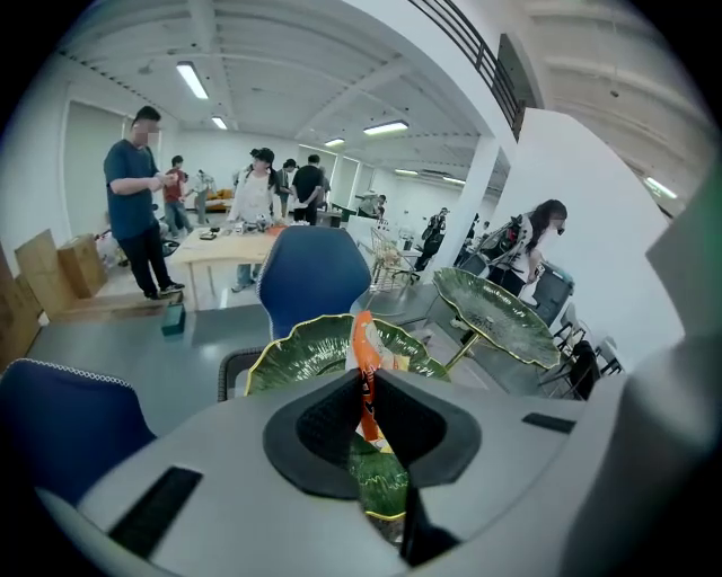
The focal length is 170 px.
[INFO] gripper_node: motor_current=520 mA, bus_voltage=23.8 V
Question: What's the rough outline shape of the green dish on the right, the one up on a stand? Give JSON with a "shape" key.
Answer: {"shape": "round with a wavy edge"}

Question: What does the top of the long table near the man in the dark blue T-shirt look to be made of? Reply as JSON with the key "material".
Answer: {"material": "wood"}

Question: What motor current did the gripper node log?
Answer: 520 mA

Question: From the orange snack packet near [362, 345], how far is the surface at [311, 276], in mm? Just the number.
Answer: 523

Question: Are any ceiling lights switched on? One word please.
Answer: Yes

Question: Which is further into the scene, the surface at [368, 224] or the orange snack packet near [362, 345]?
Answer: surface at [368, 224]

